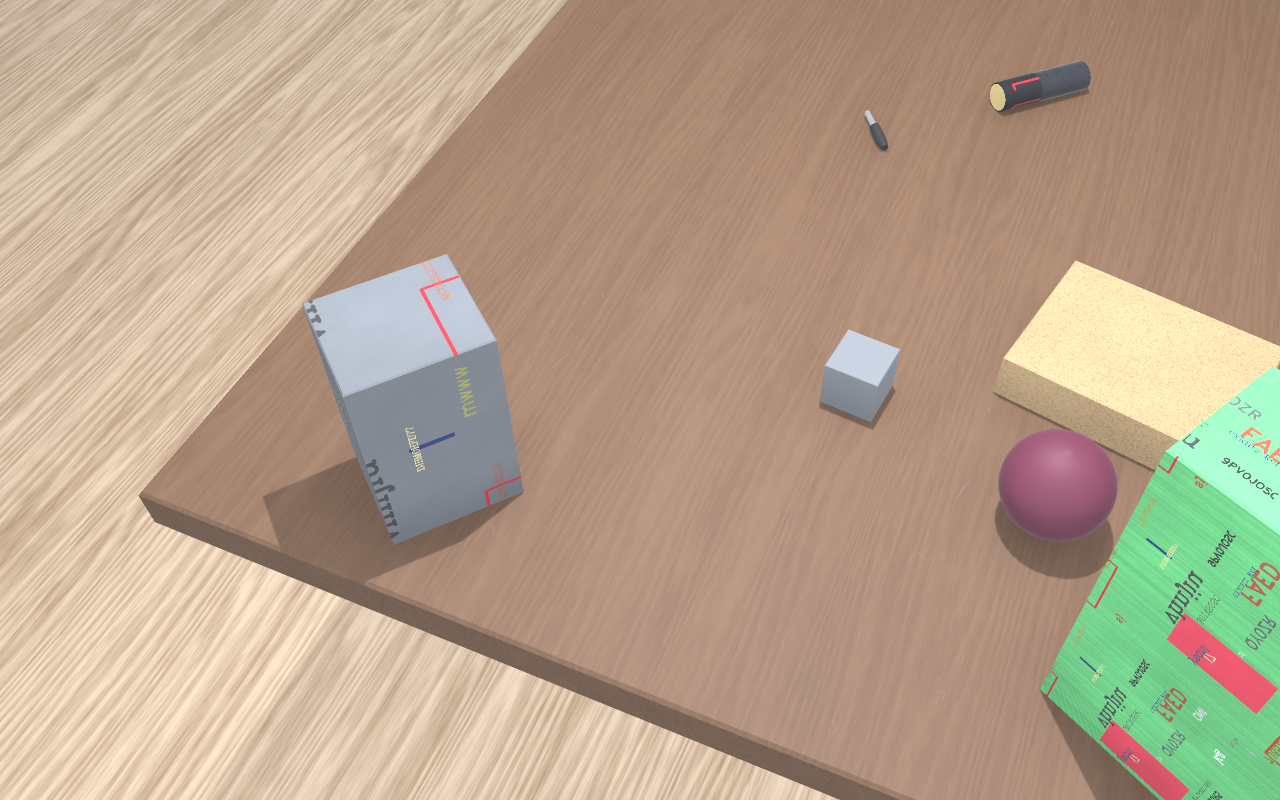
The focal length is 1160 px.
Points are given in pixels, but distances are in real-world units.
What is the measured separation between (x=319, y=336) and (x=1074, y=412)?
39.9 centimetres

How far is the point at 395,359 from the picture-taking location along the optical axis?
525mm

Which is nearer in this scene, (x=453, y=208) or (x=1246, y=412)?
(x=1246, y=412)

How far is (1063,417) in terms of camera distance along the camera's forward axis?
639 mm

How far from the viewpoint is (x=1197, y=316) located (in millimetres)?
653

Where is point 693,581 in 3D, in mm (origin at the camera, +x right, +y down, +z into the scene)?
(27, 92, 586)

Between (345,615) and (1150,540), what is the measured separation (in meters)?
1.188

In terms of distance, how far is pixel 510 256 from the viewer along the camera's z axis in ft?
2.443

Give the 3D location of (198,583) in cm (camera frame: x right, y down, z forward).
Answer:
(-56.9, 23.7, 149.0)

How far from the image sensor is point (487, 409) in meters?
0.563

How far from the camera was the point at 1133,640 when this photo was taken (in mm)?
468

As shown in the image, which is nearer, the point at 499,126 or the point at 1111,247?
the point at 1111,247

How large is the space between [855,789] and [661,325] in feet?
0.972

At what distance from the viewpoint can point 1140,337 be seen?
25.37 inches

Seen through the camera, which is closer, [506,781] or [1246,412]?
[1246,412]

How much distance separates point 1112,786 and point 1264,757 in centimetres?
8.7

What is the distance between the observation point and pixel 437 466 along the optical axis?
576mm

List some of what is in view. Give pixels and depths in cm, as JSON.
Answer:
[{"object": "box", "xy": [419, 395], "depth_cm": 53.4}]
